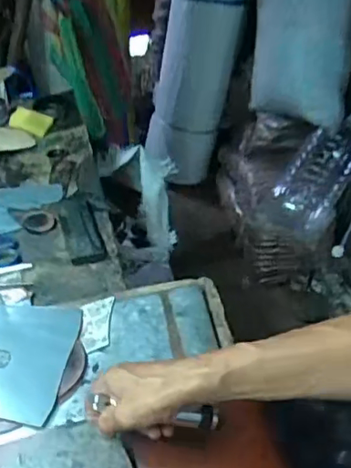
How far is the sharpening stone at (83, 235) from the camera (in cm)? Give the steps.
Opposite edges: (70, 197), (90, 264)
Real span ≈ 11.1 cm
Span in the image = sqrt((90 - 70)^2 + (264 - 197)^2) = 70 px
Focal length ≈ 550 px
Depth = focal length * real span / span in the image = 550 * 11.1 / 70 = 87.2 cm
